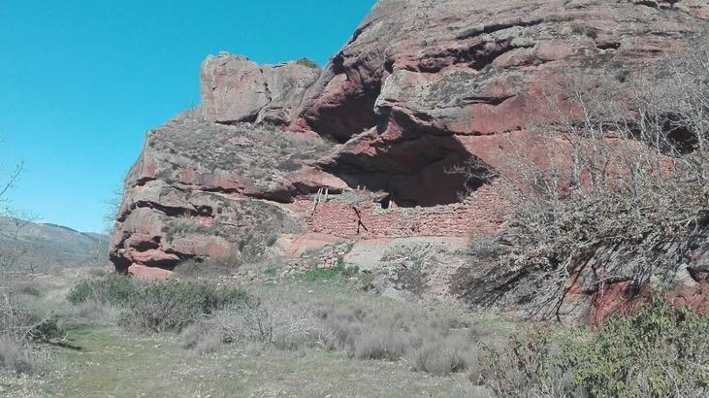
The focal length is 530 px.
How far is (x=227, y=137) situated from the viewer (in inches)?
1082

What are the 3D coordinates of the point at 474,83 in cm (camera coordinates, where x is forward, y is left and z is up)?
(1594, -364, 348)

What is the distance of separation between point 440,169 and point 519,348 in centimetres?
1571

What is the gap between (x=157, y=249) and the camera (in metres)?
20.8

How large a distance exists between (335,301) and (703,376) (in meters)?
10.9

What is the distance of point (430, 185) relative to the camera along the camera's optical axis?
775 inches

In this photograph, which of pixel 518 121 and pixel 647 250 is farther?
pixel 518 121

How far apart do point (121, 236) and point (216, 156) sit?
532cm

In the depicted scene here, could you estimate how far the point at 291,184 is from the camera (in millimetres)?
23596

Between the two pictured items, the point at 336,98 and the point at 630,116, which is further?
the point at 336,98

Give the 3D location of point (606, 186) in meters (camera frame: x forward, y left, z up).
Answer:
(11.23, -5.37, 0.26)

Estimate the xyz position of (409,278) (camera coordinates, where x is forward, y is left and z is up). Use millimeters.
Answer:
(14109, -1464, -2081)

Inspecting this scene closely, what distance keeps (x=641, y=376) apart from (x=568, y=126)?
10.6m

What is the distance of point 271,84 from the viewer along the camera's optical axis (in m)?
36.1

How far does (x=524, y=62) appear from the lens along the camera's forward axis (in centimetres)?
1540

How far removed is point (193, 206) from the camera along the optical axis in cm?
2189

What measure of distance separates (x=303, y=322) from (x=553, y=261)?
5.23 m

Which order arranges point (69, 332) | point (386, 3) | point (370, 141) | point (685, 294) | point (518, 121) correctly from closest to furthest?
1. point (685, 294)
2. point (69, 332)
3. point (518, 121)
4. point (370, 141)
5. point (386, 3)

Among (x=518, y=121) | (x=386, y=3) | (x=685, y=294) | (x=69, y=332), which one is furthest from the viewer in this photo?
(x=386, y=3)

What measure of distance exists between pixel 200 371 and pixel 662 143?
433 inches

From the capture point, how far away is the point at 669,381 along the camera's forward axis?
8.39 ft

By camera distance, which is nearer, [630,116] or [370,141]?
[630,116]

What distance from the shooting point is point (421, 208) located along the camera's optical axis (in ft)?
56.3
